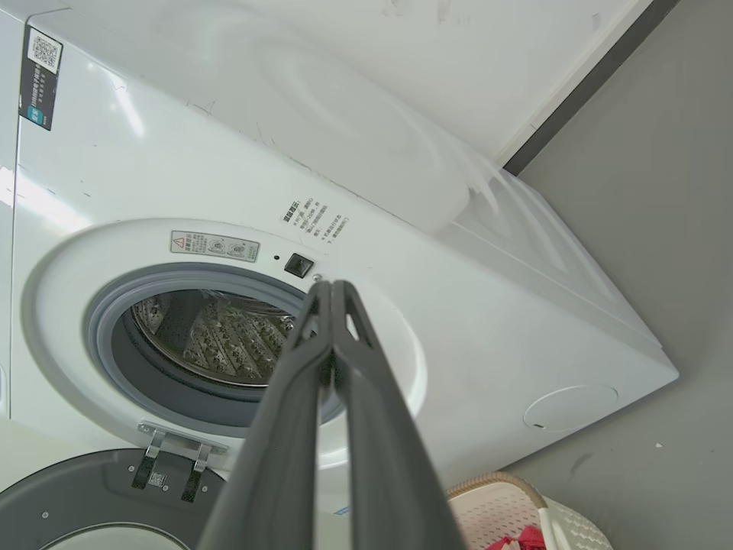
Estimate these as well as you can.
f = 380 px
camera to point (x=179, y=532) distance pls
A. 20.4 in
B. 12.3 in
A.
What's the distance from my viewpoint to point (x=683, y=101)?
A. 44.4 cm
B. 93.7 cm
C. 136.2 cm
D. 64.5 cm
D.
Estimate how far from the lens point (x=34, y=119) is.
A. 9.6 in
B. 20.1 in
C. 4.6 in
A.
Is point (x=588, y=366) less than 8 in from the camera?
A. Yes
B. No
B.
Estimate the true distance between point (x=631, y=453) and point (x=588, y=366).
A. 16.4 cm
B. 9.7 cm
A.
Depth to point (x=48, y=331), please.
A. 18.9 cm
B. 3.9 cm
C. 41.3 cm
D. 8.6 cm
C.
